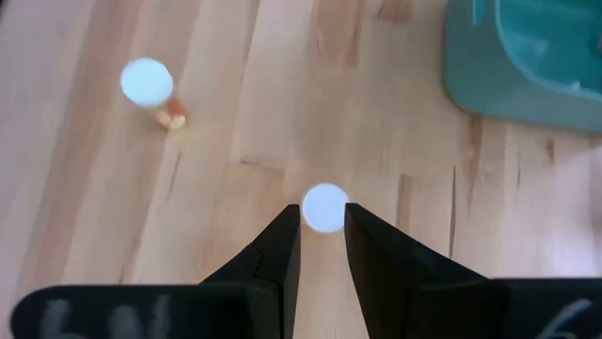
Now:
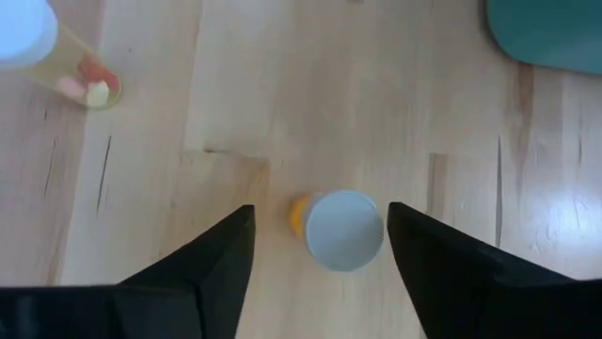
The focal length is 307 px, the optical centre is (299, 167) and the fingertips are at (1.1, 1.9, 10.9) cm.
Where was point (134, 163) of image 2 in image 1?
[195, 168]
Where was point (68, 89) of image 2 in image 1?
[162, 119]
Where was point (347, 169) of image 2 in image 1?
[339, 181]
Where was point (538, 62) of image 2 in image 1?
[483, 113]
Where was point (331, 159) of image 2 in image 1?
[328, 173]
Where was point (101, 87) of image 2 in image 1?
[180, 116]
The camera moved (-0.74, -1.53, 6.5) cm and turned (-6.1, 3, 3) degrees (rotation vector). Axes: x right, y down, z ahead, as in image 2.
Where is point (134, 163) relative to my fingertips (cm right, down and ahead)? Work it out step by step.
Same point in image 1: (195, 168)
Lens distortion: small
Without the rotation = (195, 168) rotated by (6.1, -3, -3) degrees = (176, 141)
Shift in x = 176 - 134 = 42 px
Pixels from centre = 176 - 299 = -123 px
Depth = (focal length · move right - pixels from centre · move ahead) / shift = (307 · (-0.74) - (-123) · 6.5) / 42 = (-227.18 - (-799.5)) / 42 = 572.32 / 42 = 13.6 cm
Right of the camera = (x - centre x) · depth / focal length = (134 - 299) · 13.6 / 307 = -7.3 cm
Down from the camera = (y - centre y) · depth / focal length = (163 - 167) · 13.6 / 307 = -0.2 cm
From the fingertips = (right, down, depth) - fingertips = (-7.3, -0.2, 13.6) - (1.1, 1.9, 10.9) = (-8.4, -2.1, 2.7) cm
Is that point where the fingertips would close? no
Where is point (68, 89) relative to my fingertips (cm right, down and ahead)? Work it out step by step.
Same point in image 1: (162, 119)
Lens distortion: small
Without the rotation = (162, 119) rotated by (6.1, -3, -3) degrees = (136, 91)
Shift in x = 136 - 68 = 68 px
Pixels from centre = 136 - 299 = -163 px
Depth = (focal length · move right - pixels from centre · move ahead) / shift = (307 · (-0.74) - (-163) · 6.5) / 68 = (-227.18 - (-1059.5)) / 68 = 832.32 / 68 = 12.2 cm
Right of the camera = (x - centre x) · depth / focal length = (68 - 299) · 12.2 / 307 = -9.2 cm
Down from the camera = (y - centre y) · depth / focal length = (89 - 167) · 12.2 / 307 = -3.1 cm
From the fingertips = (right, down, depth) - fingertips = (-9.2, -3.1, 12.2) - (1.1, 1.9, 10.9) = (-10.3, -5.0, 1.3) cm
Is that point where the fingertips would close? no
